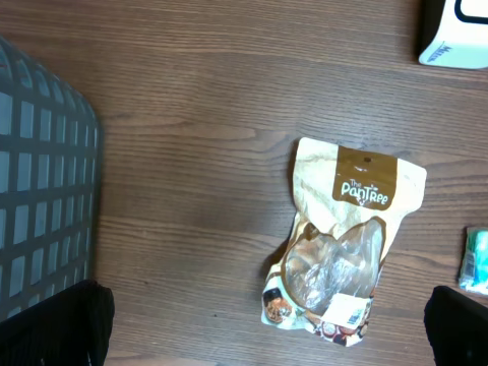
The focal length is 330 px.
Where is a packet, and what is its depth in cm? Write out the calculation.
Pixel: (357, 187)
Endpoints: (321, 335), (365, 151)
Span in the image = √((365 − 321)² + (335 − 151)²) = 189 px
Real span ≈ 21.2 cm
Depth = focal length × real span ÷ span in the image = 330 × 21.2 ÷ 189 = 37.0 cm
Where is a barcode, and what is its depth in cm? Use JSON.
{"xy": [355, 316], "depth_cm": 37.3}
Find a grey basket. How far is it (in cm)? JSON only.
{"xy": [20, 133], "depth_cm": 22.4}
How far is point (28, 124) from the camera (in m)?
0.232
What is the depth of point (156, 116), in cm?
39.1
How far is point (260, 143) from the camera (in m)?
0.394
